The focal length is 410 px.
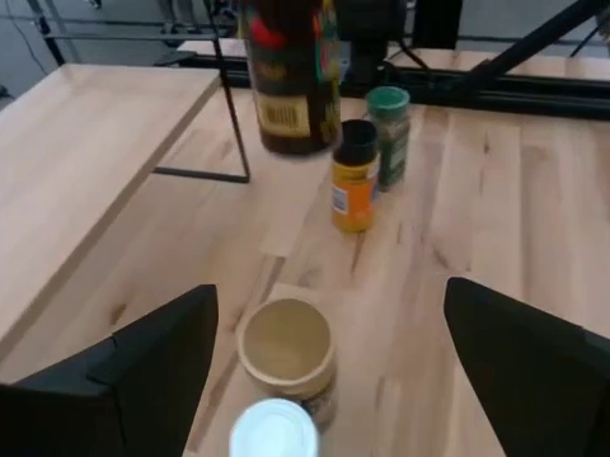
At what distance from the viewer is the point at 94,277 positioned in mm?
428

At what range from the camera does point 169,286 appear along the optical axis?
1.353ft

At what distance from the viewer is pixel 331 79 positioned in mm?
203

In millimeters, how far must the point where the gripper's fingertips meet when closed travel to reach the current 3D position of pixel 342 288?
291

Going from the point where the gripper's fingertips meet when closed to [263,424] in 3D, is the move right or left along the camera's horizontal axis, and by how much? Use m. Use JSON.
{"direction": "left", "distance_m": 0.028}

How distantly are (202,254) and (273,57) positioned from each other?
28.6 centimetres

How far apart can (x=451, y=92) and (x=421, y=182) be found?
0.584ft

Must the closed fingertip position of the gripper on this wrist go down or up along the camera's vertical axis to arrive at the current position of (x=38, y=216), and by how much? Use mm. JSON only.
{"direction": "up", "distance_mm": 29}

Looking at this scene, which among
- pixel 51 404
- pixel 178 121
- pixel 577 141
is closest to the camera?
pixel 51 404

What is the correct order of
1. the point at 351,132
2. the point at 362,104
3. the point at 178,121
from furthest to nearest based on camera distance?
the point at 362,104 → the point at 351,132 → the point at 178,121

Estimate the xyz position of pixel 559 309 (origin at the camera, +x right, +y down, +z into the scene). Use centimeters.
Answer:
(22.3, 7.1, 36.5)

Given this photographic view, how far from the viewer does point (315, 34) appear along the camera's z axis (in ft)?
0.614

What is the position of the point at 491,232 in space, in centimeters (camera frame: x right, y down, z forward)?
(19.2, 0.5, 43.0)

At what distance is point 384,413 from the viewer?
1.031ft

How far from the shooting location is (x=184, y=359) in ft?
0.286

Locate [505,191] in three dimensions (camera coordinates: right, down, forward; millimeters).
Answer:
(226, -42, 472)

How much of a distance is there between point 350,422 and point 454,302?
9.66 inches

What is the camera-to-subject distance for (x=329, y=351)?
234 mm

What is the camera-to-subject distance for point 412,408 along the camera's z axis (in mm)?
315

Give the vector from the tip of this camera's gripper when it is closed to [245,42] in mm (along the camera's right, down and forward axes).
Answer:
(-35, -110, 88)

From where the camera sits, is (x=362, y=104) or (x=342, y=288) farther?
(x=362, y=104)

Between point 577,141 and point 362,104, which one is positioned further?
point 362,104

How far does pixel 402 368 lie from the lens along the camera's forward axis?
0.337 meters

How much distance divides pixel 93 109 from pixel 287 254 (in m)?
0.232

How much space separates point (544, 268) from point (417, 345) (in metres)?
0.153

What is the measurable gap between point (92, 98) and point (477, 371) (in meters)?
0.418

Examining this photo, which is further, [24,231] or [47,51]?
[47,51]
